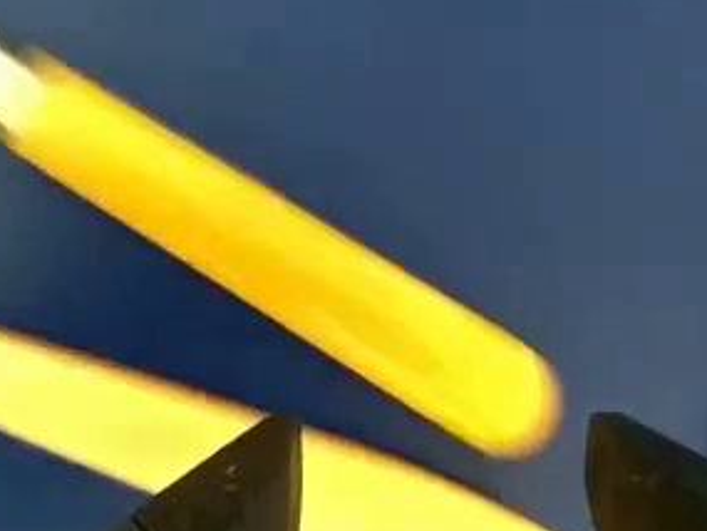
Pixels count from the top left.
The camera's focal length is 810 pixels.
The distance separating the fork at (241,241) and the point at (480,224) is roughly 4.2 centimetres.
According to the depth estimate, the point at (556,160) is 14.3 centimetres from the camera.
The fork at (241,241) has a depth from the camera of 12.7 centimetres.
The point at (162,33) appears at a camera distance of 12.1 centimetres.
